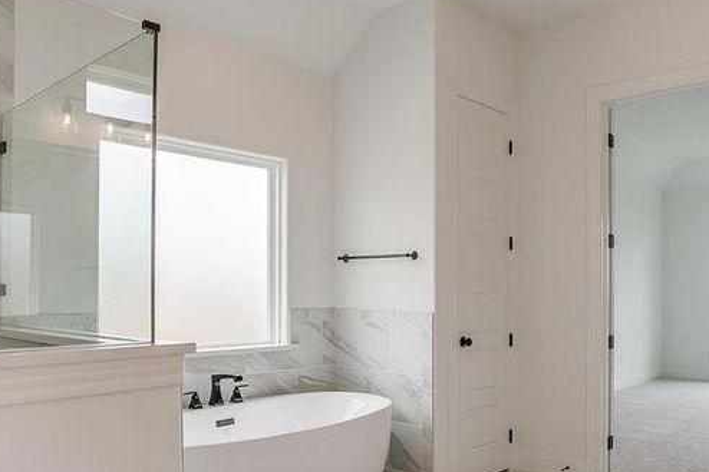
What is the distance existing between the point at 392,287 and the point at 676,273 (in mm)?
5799

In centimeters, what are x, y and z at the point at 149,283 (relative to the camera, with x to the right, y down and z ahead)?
(-59, 15, 194)

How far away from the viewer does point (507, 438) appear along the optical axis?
386 cm

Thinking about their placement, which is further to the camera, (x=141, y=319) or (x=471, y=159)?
(x=471, y=159)

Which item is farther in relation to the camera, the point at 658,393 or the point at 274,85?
the point at 658,393

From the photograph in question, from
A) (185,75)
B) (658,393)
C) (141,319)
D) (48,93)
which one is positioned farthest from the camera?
(658,393)

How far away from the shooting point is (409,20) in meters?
3.73

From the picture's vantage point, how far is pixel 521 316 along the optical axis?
397cm

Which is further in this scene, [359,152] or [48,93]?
[359,152]

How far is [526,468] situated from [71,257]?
2.94m

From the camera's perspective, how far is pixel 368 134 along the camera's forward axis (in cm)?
394

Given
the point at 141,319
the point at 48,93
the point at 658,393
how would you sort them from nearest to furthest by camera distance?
1. the point at 141,319
2. the point at 48,93
3. the point at 658,393

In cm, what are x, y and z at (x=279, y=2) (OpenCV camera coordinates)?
(-38, -122, 362)

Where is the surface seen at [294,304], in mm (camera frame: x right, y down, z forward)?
(-344, 421, 3872)

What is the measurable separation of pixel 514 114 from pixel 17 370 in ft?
10.7

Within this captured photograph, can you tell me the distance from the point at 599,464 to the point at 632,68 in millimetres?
2280

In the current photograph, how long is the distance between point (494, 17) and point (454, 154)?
0.94 meters

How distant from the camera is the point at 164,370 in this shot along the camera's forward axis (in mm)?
1795

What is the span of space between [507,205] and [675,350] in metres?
5.26

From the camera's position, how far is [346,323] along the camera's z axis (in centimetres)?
395

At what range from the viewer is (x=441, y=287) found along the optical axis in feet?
11.4

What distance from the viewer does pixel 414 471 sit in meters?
3.46

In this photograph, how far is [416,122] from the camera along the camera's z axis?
11.9ft
